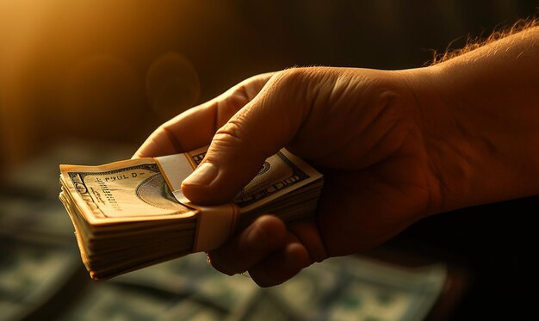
From this vantage point, how far off is the white band around bills @ (207, 215)? (in cm) No need to be exact. Say it as you would aloud.
=> forty-two centimetres
Find the true width of the white band around bills @ (207, 215). (in cm) No need to be exact. Say it as you would aloud.
=> two centimetres
